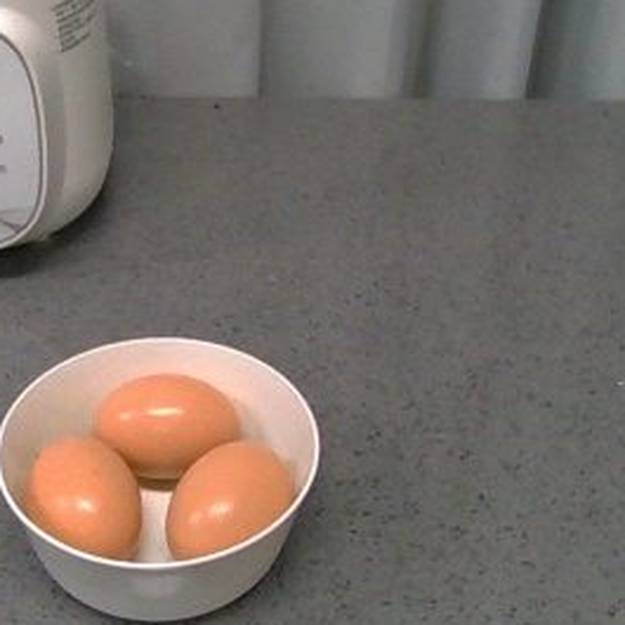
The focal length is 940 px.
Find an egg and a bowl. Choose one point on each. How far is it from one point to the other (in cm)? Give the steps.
Egg: at (234, 491), depth ≈ 33.2 cm
Bowl: at (145, 588), depth ≈ 31.5 cm
Difference across the image ≈ 4.2 cm
Depth difference = 33.2 - 31.5 = 1.7 cm
Straight-line distance = √(difference across the image² + depth difference²) = √(4.2² + 1.7²) = 4.5 cm
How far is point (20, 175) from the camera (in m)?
0.487
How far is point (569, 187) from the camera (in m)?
0.617
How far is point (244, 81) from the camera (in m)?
0.737
